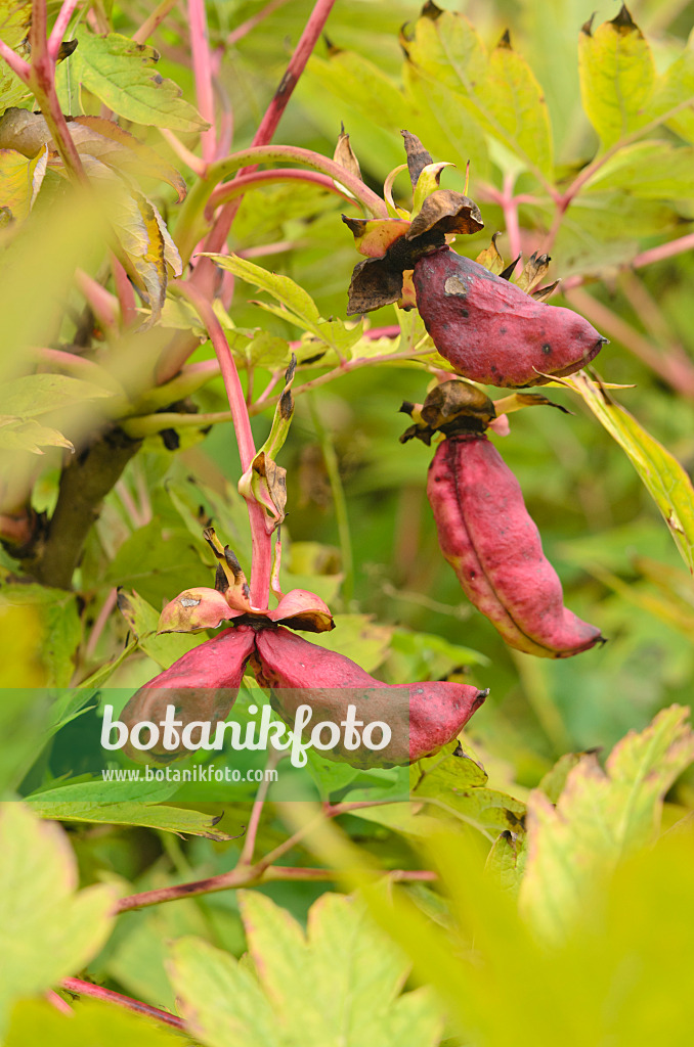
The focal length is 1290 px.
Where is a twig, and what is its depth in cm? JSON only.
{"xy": [121, 1001], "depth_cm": 34.1}
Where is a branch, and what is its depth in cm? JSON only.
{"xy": [80, 507], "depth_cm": 45.2}
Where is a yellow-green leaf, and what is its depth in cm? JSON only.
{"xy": [615, 77], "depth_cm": 50.4}
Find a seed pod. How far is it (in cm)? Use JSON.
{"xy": [370, 698], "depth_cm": 32.8}
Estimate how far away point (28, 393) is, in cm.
36.7
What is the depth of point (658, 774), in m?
0.303
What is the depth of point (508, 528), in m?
0.378
